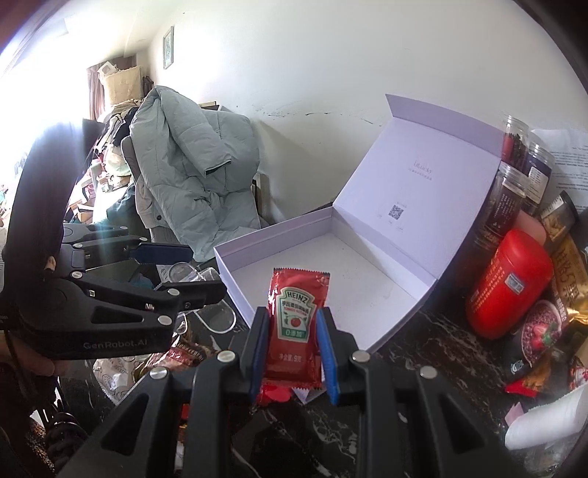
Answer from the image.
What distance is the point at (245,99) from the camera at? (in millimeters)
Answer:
772 mm
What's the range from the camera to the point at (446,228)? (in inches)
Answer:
10.3 in
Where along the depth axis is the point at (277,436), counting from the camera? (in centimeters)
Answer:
17.3 cm
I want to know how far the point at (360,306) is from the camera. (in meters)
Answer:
0.299 m
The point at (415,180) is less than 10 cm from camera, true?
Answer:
nope
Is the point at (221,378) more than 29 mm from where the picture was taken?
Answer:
yep
